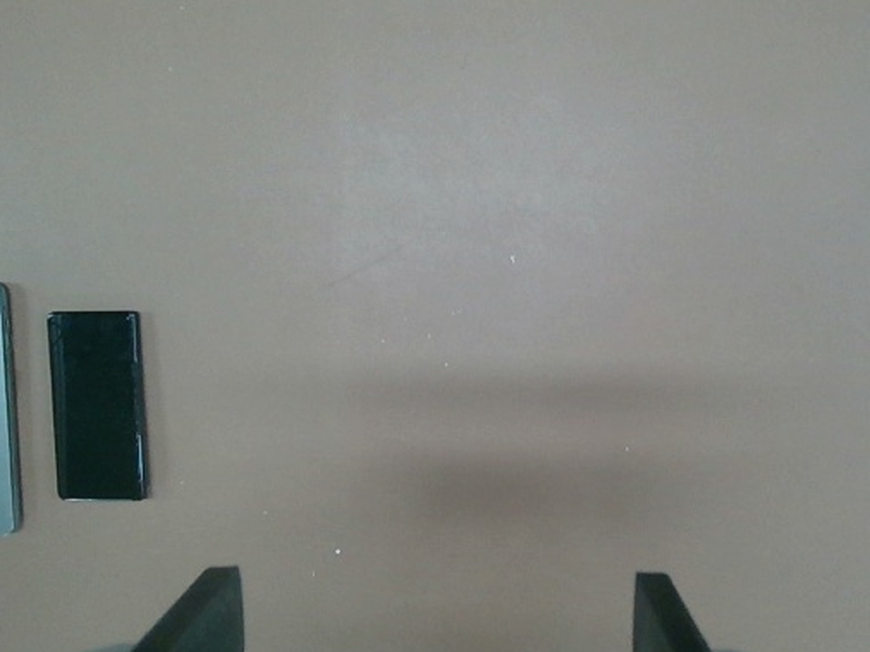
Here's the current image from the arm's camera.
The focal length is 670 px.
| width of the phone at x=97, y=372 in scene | 3 inches |
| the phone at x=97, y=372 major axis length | 6 inches |
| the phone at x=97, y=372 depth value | 21 inches |
